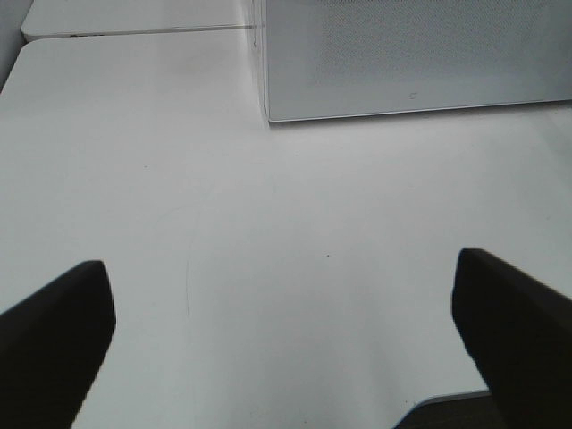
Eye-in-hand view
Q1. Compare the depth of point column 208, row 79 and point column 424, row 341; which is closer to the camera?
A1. Point column 424, row 341

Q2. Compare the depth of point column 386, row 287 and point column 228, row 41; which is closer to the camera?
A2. Point column 386, row 287

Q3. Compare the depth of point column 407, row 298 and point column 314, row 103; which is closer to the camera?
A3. Point column 407, row 298

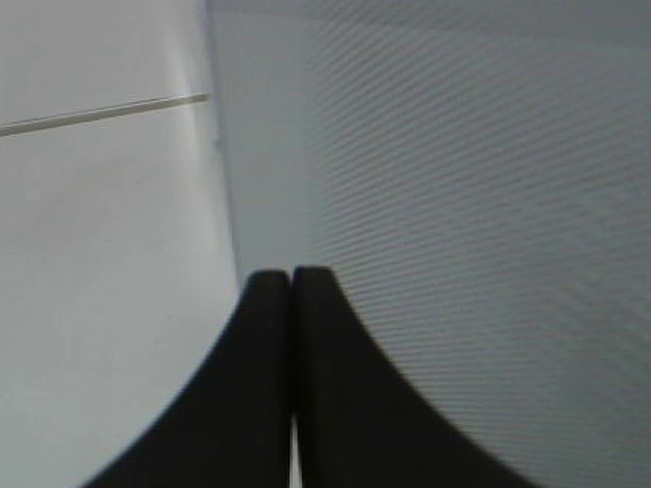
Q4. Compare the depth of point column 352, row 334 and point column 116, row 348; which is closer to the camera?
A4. Point column 352, row 334

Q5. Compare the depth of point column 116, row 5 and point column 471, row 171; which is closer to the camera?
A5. Point column 471, row 171

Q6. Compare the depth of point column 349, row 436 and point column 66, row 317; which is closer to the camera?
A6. Point column 349, row 436

